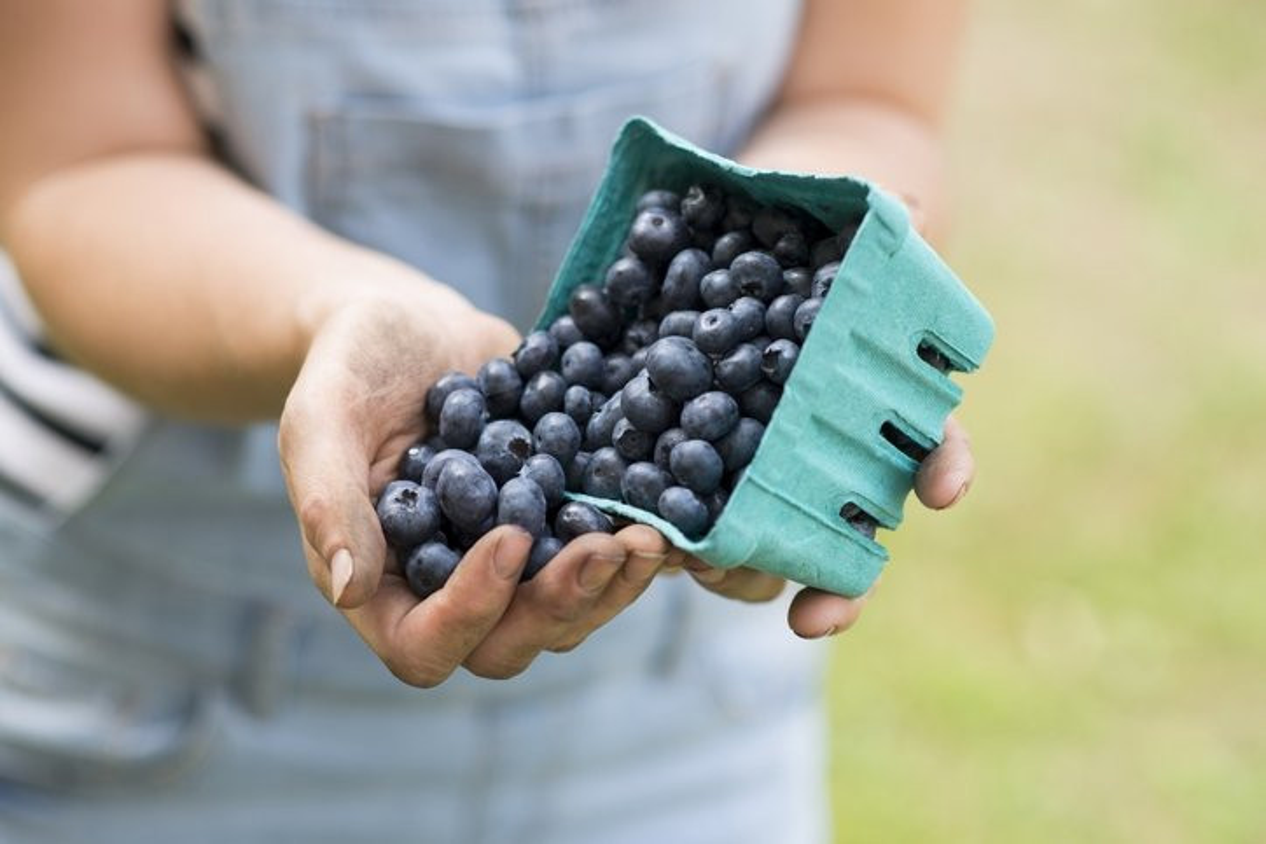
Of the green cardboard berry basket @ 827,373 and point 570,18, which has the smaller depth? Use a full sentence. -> Checking the green cardboard berry basket @ 827,373 against point 570,18, the one with less depth is the green cardboard berry basket @ 827,373.
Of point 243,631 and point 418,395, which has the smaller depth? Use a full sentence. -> Checking point 243,631 against point 418,395, the one with less depth is point 418,395.
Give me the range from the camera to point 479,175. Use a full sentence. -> Point 479,175 appears at a camera distance of 30 in.
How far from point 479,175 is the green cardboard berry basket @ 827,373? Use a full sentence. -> The distance separating the green cardboard berry basket @ 827,373 and point 479,175 is roughly 7 in.
